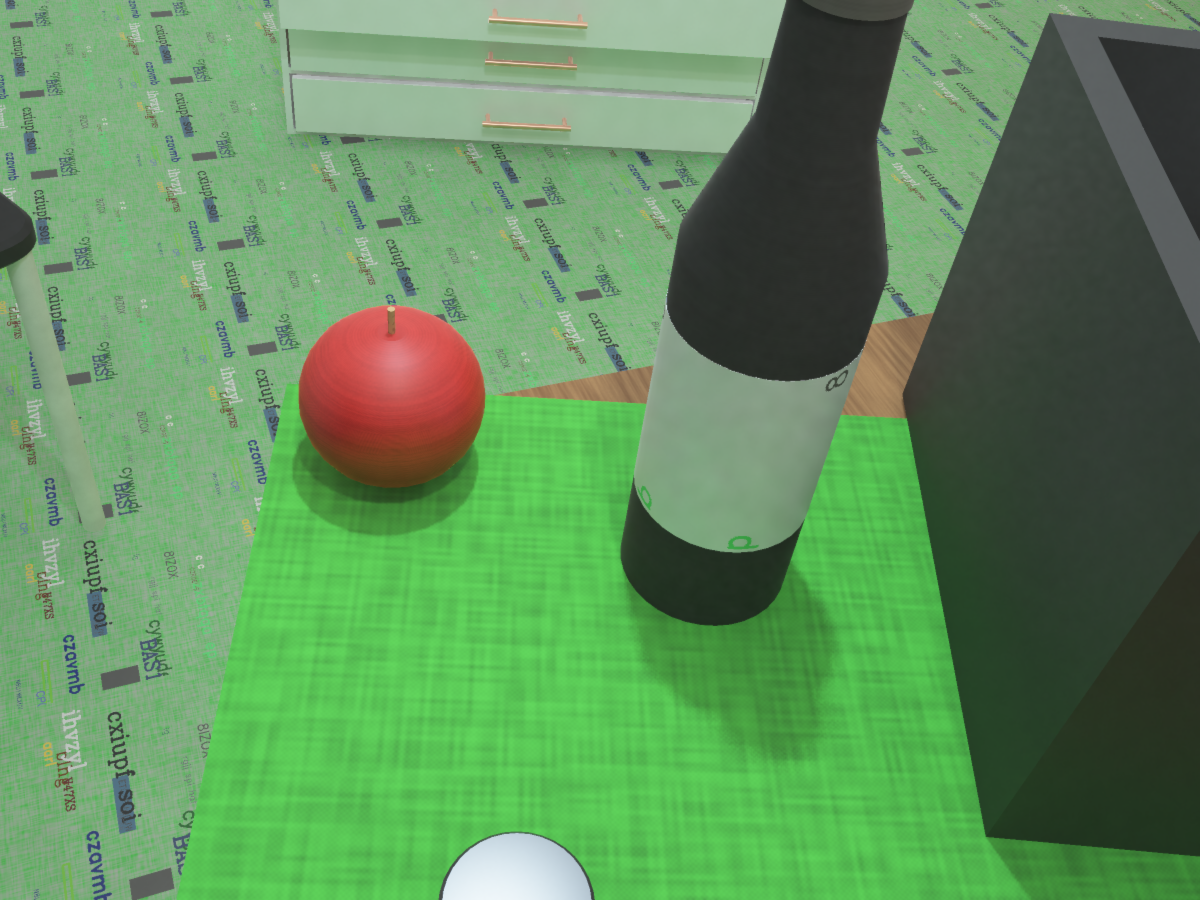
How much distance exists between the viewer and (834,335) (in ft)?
1.101

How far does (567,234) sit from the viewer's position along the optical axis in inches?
83.42

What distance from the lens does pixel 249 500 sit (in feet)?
5.363

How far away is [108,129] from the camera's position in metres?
2.191

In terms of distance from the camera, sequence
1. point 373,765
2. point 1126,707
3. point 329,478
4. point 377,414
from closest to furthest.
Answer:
point 1126,707 → point 373,765 → point 377,414 → point 329,478

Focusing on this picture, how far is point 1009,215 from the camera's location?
417 millimetres

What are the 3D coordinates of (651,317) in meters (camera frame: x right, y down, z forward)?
(0.083, -0.213, 1.987)

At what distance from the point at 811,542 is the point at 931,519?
0.048 meters

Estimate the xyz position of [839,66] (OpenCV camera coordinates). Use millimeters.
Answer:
(57, -91, 292)

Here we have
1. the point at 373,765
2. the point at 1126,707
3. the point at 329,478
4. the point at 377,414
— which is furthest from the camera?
the point at 329,478

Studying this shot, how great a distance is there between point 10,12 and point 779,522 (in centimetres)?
253.5

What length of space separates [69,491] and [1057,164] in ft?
4.904

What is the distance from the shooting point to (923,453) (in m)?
0.483

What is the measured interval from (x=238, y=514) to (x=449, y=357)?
1.269 m

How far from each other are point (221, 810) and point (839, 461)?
0.262 m

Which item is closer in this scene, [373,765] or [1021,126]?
[373,765]

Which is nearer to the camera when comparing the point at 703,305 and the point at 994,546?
the point at 703,305

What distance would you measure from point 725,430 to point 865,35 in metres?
0.119

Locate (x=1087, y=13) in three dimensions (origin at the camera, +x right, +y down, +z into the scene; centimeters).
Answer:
(116.5, -104.3, 295.5)

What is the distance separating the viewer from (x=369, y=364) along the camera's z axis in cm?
41.4

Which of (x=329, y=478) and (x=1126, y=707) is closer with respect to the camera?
(x=1126, y=707)

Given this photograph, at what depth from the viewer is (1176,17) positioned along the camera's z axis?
2992mm

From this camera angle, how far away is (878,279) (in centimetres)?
33.6
